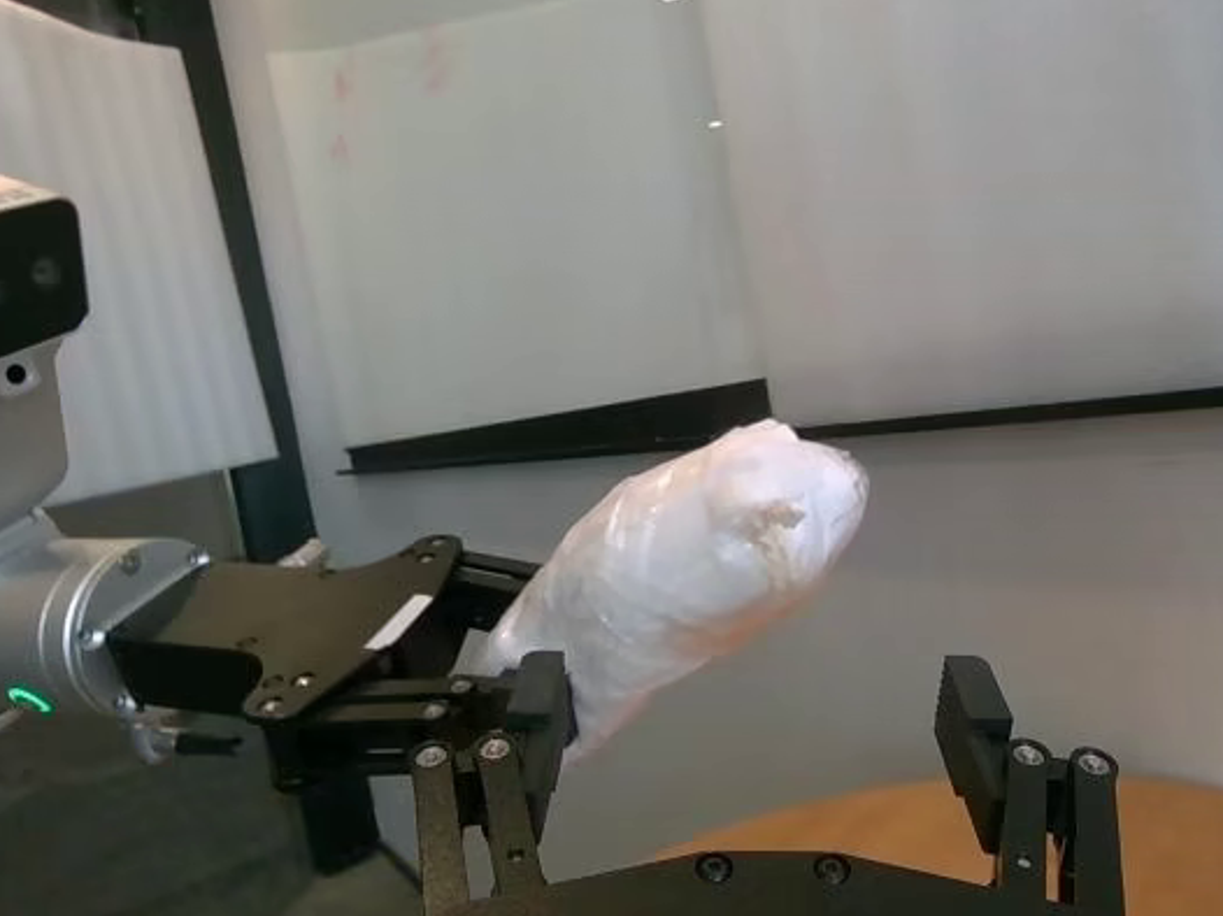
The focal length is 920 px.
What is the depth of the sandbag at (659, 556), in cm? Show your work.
True size: about 4.5 cm
Edge pixels: (612, 491), (727, 649)
Apparent size = sqrt((727 - 612)^2 + (649 - 491)^2) = 195 px
Depth = focal length * true size / apparent size = 920 * 4.5 / 195 = 21.2 cm
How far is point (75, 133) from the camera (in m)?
1.93
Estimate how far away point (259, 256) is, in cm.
226.6
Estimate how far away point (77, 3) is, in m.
2.17
